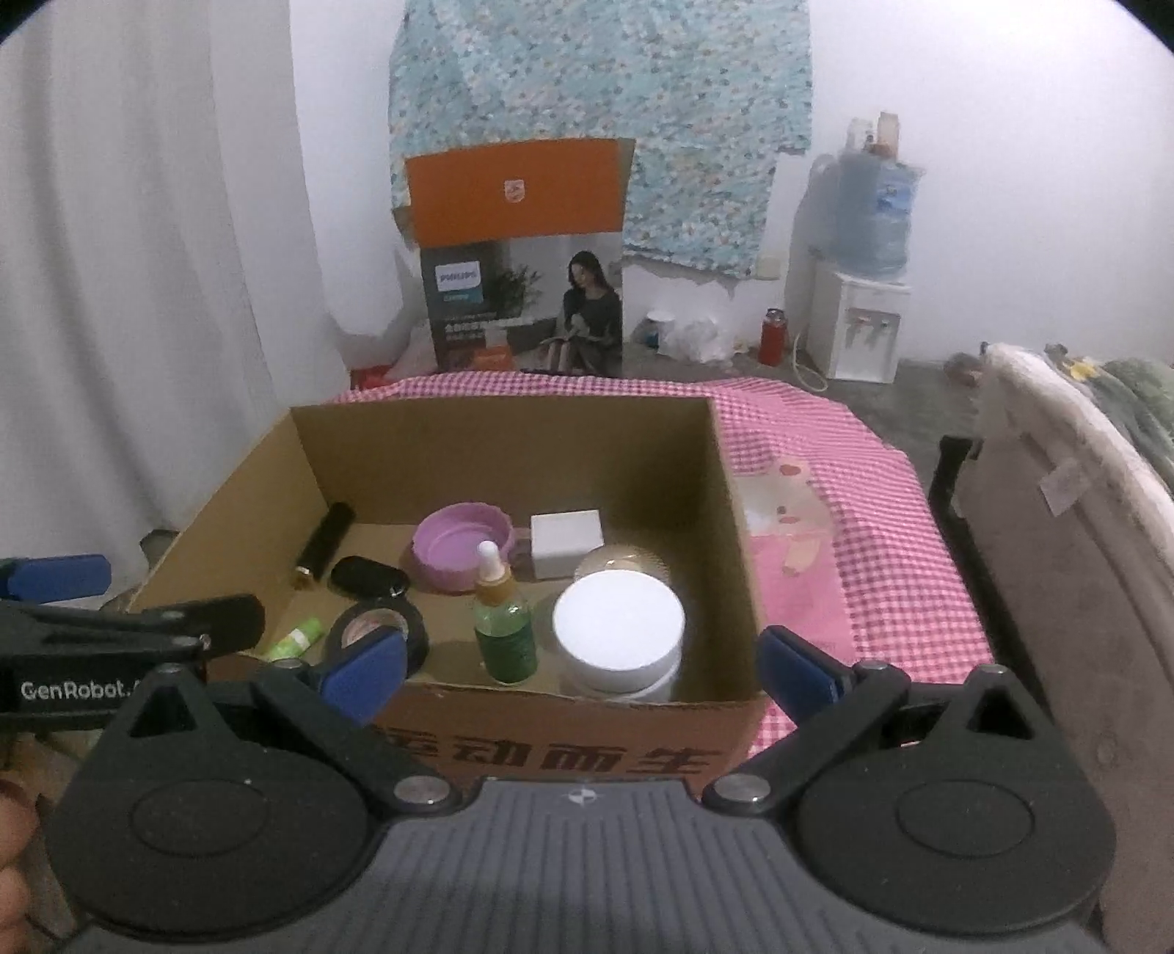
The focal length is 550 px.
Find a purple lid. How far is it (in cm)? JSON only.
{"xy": [461, 547], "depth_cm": 37.1}
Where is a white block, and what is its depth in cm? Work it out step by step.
Position in the image: (566, 543)
Endpoints: (530, 548), (603, 541)
Apparent span = sqrt((603 - 530)**2 + (548 - 541)**2) = 73 px
True span ~ 4.7 cm
Distance from the camera = focal length * true span / apparent span = 550 * 4.7 / 73 = 35.4 cm
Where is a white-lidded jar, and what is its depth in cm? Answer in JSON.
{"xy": [618, 630], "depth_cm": 19.1}
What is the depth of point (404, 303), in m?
1.73
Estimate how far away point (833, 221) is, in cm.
145.8
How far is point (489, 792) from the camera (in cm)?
5.6
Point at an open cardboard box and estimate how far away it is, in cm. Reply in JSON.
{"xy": [734, 514], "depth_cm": 24.0}
